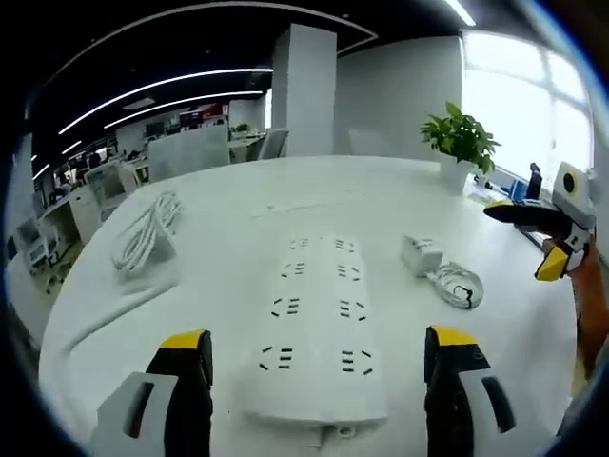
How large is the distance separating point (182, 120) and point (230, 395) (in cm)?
531.2

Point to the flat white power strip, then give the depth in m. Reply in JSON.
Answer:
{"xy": [317, 326], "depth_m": 0.133}

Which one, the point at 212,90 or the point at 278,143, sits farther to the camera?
the point at 212,90

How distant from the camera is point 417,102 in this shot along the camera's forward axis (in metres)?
1.774

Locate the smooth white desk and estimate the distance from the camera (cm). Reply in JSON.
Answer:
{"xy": [228, 219], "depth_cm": 34.6}

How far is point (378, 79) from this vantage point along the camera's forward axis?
2102mm

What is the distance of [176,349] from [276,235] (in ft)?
0.787

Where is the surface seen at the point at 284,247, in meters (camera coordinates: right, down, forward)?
(-0.039, 0.013, 0.275)

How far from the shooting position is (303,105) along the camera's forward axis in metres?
2.157

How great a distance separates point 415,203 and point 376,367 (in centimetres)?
43.5

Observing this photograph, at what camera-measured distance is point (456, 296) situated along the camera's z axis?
0.595 feet

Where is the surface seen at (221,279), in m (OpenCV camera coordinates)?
(-0.107, 0.049, 0.214)

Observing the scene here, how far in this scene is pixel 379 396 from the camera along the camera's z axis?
9.1 centimetres

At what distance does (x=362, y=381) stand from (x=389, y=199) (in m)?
0.430

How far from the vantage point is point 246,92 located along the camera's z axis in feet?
12.622

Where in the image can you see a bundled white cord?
(145, 231)

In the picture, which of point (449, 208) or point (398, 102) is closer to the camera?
point (449, 208)

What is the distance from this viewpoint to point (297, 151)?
2.470m

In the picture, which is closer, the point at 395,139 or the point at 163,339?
the point at 163,339

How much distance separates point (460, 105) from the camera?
1.325 meters
